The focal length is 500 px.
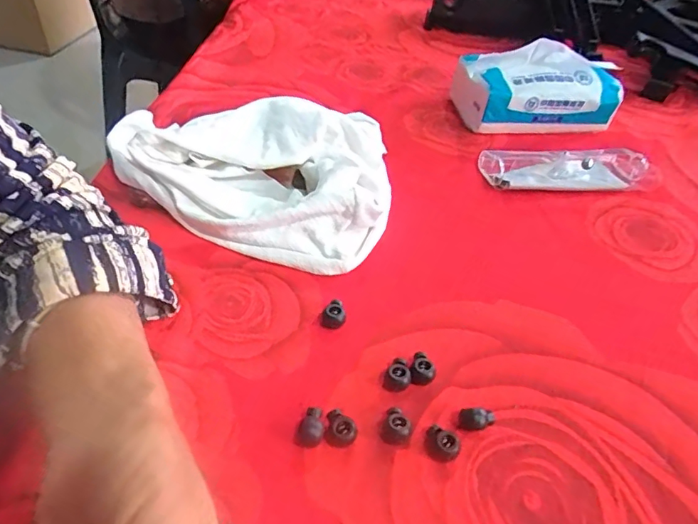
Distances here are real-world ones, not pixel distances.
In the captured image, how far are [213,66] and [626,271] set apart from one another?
1.581 feet

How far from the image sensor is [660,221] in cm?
42.0

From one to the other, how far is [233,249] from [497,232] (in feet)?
0.697

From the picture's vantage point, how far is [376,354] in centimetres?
31.0

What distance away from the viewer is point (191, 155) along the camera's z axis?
38.5cm

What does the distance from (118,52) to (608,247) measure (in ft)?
3.262

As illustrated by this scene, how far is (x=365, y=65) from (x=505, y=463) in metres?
0.517

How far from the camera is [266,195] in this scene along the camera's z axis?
1.285 feet

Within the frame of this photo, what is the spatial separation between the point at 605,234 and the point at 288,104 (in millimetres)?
285

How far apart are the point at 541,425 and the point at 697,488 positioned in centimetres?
8.3

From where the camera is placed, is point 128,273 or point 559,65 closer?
point 128,273

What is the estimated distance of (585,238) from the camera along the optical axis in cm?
40.3

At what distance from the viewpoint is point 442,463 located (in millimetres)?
264

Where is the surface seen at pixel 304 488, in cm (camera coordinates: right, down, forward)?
(-2.2, 11.3, 24.9)

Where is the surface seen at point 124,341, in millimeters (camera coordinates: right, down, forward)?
(-107, 38, 240)

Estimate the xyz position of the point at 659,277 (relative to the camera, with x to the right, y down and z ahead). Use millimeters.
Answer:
(238, 12, 376)

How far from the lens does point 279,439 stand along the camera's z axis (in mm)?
267

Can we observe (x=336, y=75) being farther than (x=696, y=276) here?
Yes

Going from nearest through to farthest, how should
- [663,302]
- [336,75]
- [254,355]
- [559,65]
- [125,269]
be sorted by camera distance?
[125,269], [254,355], [663,302], [559,65], [336,75]

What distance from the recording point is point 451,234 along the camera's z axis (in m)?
0.404

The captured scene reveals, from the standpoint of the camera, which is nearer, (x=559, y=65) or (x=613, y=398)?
(x=613, y=398)

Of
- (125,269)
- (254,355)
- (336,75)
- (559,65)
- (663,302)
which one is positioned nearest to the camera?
(125,269)

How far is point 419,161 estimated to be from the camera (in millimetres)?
480
